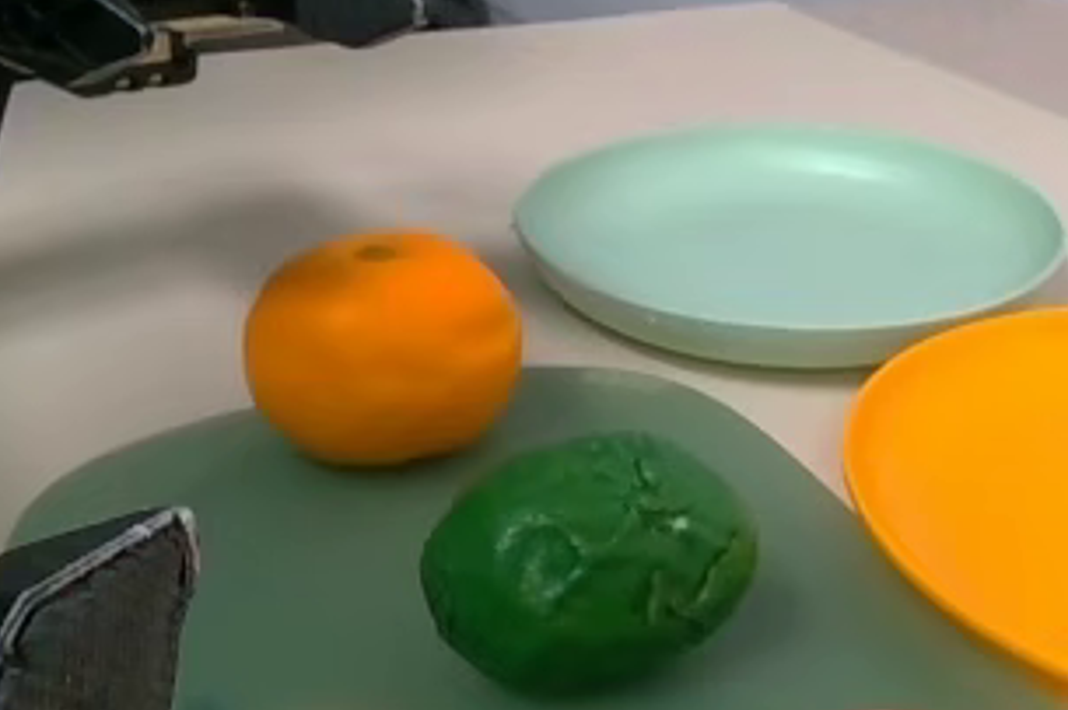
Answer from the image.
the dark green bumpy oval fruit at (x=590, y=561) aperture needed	6.5 cm
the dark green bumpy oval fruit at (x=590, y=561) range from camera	27.0 cm
